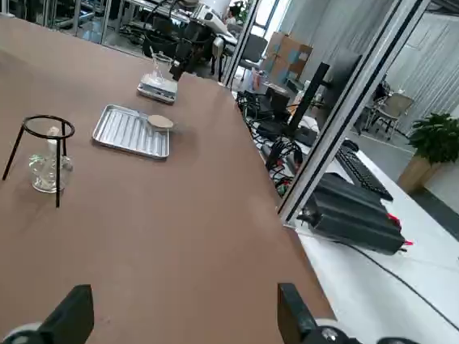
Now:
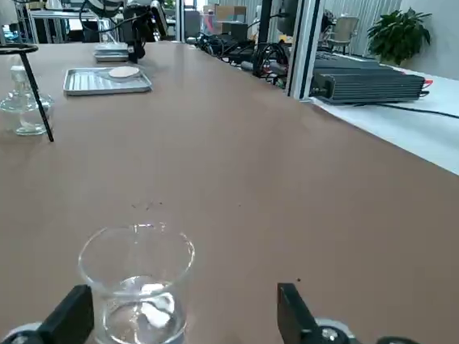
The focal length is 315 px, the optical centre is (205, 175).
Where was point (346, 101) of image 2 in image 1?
[329, 235]
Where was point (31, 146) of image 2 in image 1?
[39, 206]
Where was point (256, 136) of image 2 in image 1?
[223, 260]
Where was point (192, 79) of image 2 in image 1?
[209, 153]
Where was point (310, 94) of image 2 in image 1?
[299, 216]
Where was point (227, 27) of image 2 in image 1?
[271, 92]
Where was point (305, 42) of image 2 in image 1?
[306, 179]
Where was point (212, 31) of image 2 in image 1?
[256, 89]
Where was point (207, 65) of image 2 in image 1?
[233, 136]
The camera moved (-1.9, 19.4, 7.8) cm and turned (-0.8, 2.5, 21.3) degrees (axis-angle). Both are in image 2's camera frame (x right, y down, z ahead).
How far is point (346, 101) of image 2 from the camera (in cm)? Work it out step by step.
Same point in image 1: (329, 235)
Lens distortion: small
Corrected for the turn = (329, 235) rotated by (0.8, -2.5, -21.3) degrees = (326, 184)
Disparity in y = 184 - 101 = 83 px
Pixels from centre = 184 - 175 = 9 px
Depth = (focal length * move down - pixels from centre * move ahead) / disparity = (315 * 19.4 - 9 * 7.8) / 83 = (6111 - 70.2) / 83 = 6040.8 / 83 = 72.8 cm
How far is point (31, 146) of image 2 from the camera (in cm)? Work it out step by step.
Same point in image 1: (39, 206)
Lens distortion: small
Corrected for the turn = (39, 206) rotated by (0.8, -2.5, -21.3) degrees = (44, 264)
Disparity in y = 264 - 146 = 118 px
Pixels from centre = 264 - 175 = 89 px
Depth = (focal length * move down - pixels from centre * move ahead) / disparity = (315 * 19.4 - 89 * 7.8) / 118 = (6111 - 694.2) / 118 = 5416.8 / 118 = 45.9 cm
